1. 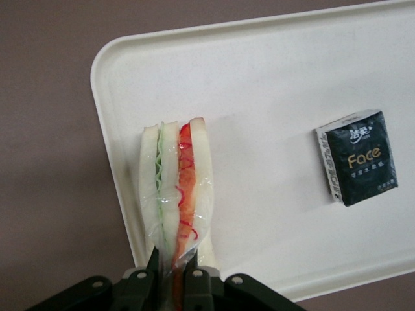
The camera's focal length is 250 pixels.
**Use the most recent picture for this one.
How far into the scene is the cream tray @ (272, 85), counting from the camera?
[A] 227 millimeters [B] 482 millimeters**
A

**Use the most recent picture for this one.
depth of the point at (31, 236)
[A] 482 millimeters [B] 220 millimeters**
B

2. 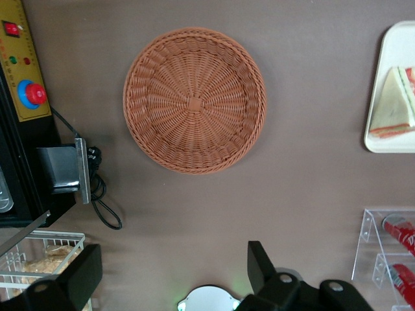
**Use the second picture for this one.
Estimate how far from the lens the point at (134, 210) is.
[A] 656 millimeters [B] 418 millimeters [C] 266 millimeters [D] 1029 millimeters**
A

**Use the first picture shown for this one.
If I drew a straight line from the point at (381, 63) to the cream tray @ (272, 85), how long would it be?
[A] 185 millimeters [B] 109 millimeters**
B

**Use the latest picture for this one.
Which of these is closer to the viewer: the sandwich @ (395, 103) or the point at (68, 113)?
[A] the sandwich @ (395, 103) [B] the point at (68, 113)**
A

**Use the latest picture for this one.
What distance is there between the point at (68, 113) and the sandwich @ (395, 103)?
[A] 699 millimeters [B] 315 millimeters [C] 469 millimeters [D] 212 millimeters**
A

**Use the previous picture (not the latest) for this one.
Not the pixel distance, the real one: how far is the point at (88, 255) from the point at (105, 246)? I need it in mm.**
18 millimeters.

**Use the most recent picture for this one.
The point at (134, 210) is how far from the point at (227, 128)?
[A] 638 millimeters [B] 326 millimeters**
B

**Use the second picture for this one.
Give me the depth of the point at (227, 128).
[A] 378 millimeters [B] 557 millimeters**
B

